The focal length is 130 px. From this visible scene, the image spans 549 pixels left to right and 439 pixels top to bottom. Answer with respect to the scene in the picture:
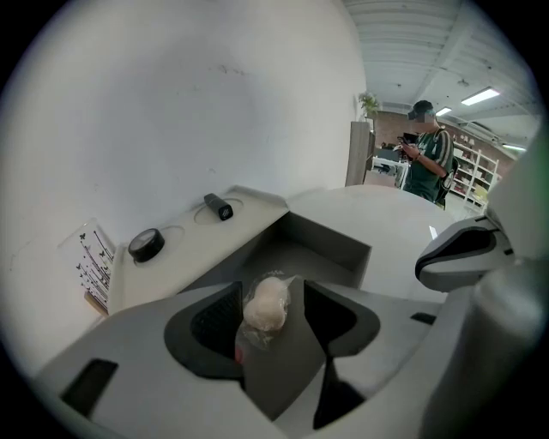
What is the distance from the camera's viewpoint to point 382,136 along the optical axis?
319.6cm

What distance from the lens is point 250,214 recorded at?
0.588 ft

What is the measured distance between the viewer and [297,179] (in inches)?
16.69

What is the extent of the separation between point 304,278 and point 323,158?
0.541 m

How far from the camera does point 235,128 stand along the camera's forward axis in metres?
0.216

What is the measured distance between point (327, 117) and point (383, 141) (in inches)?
198.62

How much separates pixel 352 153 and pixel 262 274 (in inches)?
41.56

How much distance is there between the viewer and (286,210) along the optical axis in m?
0.182

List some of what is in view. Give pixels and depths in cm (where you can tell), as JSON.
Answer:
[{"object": "beige box", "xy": [330, 242], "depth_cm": 16.4}, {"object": "person", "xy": [426, 158]}]

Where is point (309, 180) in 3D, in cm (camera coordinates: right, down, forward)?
(13.9, -15.5, 48.8)

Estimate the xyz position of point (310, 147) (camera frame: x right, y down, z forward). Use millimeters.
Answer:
(135, -266, 426)

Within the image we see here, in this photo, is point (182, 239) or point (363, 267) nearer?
point (363, 267)

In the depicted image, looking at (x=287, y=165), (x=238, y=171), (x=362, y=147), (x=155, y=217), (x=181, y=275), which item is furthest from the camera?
(x=362, y=147)

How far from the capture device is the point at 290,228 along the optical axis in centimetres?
20.5

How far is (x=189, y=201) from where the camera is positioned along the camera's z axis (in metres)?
0.202

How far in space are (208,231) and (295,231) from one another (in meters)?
0.126

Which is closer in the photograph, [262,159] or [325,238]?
[325,238]

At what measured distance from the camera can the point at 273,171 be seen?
1.080ft
